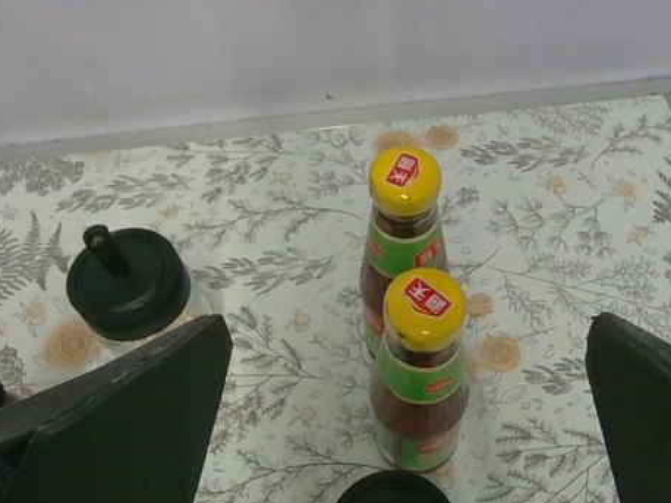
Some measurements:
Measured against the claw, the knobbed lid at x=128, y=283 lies left.
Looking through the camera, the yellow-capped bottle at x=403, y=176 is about 11.2 inches away.
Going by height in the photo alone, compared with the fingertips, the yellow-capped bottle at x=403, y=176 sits higher.
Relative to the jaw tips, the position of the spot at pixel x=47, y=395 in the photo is lower.
